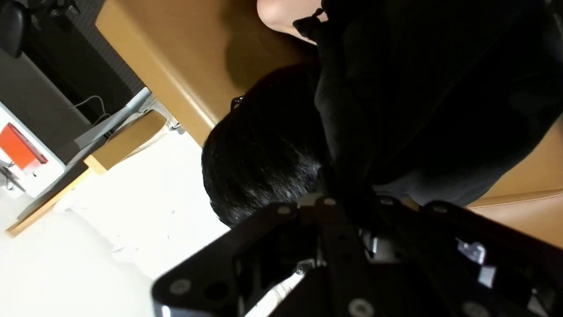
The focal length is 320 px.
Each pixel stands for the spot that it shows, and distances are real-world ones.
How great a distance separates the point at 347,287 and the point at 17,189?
2.571 metres

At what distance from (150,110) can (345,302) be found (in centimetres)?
110.1

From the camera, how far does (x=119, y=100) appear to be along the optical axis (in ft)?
7.572

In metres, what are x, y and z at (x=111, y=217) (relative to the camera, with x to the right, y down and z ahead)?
(-1.017, 0.343, 1.914)

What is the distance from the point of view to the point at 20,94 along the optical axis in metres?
2.170

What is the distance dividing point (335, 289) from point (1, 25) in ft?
4.972

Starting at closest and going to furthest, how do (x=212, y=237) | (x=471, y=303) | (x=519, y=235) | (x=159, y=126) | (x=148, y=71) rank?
(x=471, y=303), (x=519, y=235), (x=148, y=71), (x=159, y=126), (x=212, y=237)

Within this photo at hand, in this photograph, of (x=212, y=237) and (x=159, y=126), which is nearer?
(x=159, y=126)

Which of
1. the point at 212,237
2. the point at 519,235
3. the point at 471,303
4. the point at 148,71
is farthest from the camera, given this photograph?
the point at 212,237

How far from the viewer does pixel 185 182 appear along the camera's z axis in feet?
4.407

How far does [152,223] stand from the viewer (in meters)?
1.728

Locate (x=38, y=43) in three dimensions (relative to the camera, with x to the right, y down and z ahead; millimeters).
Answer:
(-1726, -818, 2276)

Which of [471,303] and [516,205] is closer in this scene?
[471,303]

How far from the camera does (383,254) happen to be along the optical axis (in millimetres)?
119

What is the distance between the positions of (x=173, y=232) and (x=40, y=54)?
176.1 centimetres

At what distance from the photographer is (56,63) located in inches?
91.80

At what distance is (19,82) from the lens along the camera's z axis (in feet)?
7.172

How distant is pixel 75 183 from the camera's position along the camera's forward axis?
110.1cm

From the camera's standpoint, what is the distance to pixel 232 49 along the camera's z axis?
33.64 inches

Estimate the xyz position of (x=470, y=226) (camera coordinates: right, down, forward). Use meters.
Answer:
(0.065, 0.023, 0.112)

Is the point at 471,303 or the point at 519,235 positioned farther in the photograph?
the point at 519,235

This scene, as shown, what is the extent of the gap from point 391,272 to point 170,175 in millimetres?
1354

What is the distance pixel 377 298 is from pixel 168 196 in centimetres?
149.8
